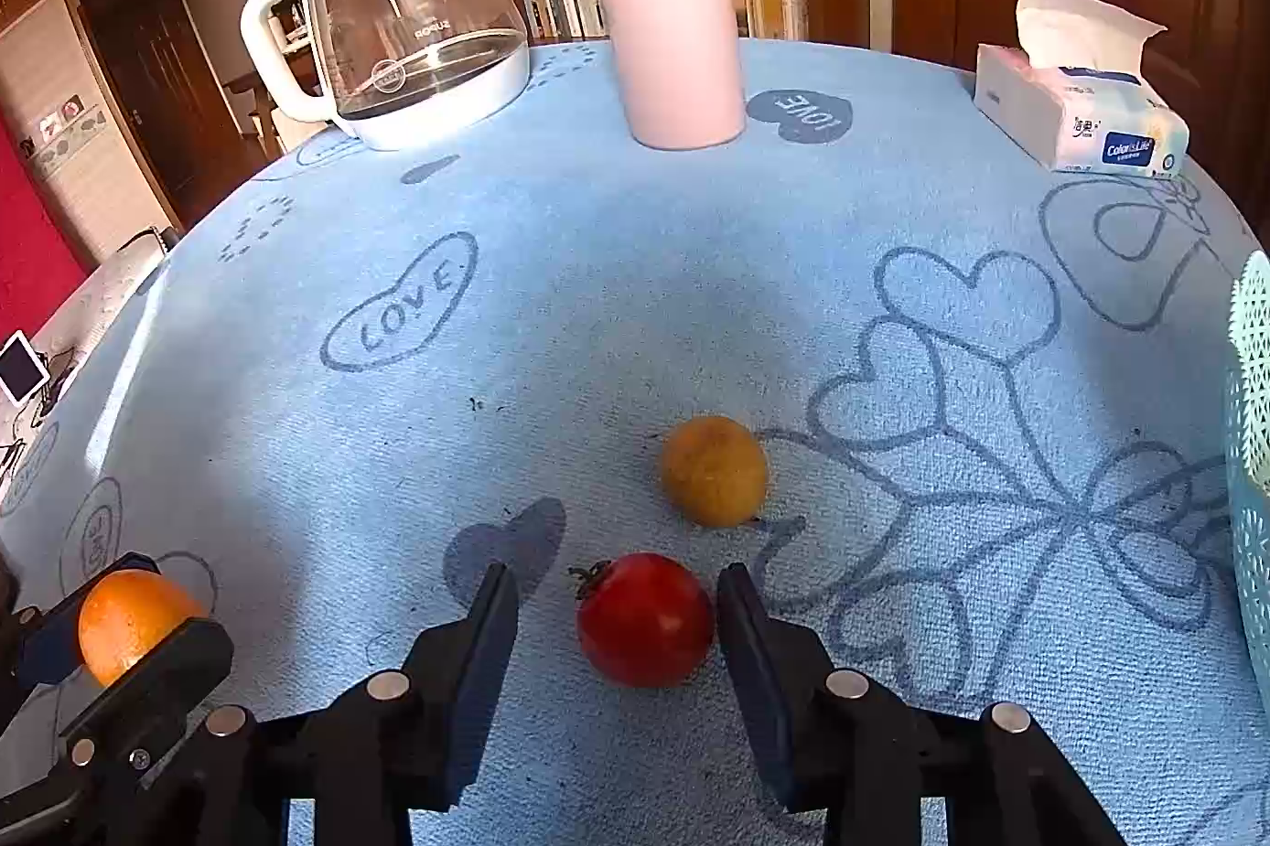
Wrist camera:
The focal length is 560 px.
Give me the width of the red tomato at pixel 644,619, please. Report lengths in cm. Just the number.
2.9
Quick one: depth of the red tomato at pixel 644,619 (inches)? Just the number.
4.3
